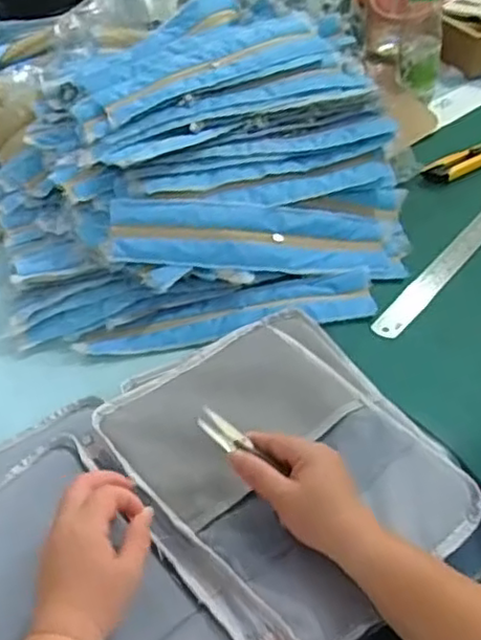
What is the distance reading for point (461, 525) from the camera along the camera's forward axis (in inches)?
21.49

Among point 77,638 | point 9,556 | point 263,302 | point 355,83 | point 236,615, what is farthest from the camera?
point 355,83

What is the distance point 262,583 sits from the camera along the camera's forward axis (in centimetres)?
50.6

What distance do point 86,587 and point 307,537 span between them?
0.529 ft

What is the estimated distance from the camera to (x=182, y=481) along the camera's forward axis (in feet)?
1.896

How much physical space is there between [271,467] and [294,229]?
0.366 m

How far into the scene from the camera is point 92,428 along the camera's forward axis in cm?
61.0

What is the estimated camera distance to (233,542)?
0.530 meters

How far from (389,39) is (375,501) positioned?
883 millimetres

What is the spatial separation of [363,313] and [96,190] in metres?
0.325

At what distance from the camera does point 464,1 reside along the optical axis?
1250 millimetres

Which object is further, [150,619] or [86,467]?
[86,467]

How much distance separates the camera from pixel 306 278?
2.601 feet

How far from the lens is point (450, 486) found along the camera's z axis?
22.32 inches

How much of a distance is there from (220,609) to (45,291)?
41.3 centimetres

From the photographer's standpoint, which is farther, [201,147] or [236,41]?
[236,41]

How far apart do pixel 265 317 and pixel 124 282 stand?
0.529 ft

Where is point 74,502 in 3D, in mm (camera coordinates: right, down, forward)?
(-121, 133, 494)

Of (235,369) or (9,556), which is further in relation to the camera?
(235,369)

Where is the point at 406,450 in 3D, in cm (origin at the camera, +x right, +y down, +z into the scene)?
(14.4, 11.4, 59.7)

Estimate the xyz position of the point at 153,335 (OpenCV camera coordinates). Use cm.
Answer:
(-9.4, 1.8, 74.6)

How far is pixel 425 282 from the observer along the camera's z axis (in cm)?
80.1

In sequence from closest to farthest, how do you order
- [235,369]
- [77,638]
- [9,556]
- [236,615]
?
[77,638]
[236,615]
[9,556]
[235,369]
